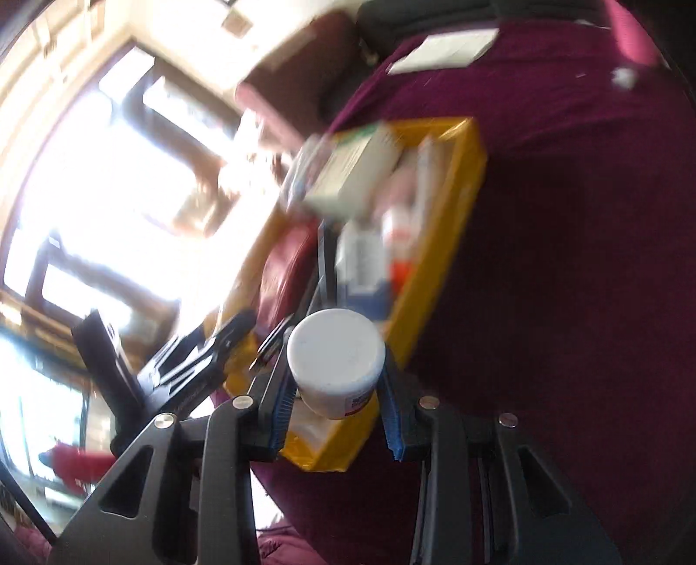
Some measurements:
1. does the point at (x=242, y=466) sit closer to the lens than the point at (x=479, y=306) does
yep
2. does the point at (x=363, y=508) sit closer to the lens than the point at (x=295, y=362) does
nope
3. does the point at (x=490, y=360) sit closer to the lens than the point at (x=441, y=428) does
nope
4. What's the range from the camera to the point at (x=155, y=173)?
225.9 cm
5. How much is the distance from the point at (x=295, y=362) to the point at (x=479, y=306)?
14.0 cm
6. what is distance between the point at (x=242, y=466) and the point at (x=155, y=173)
320.1 cm
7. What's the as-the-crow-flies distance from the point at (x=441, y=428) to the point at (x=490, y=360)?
11.5 cm
